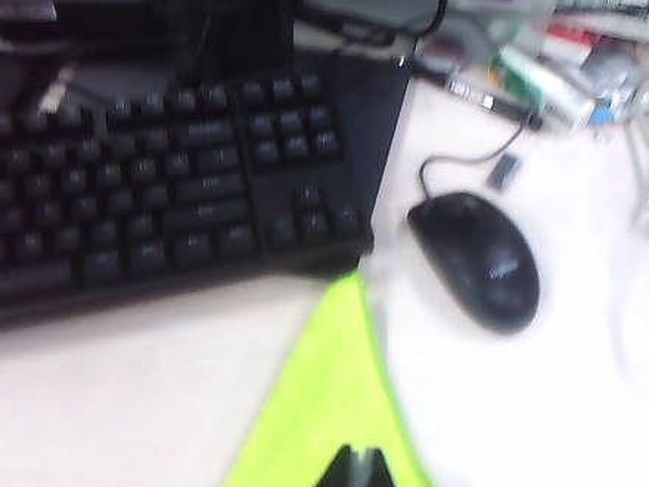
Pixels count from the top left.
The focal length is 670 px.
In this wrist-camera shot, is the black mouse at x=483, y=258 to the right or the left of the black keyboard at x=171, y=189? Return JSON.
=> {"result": "right"}
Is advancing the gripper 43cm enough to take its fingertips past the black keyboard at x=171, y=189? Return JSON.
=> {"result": true}
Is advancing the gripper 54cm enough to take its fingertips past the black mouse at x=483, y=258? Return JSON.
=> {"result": true}
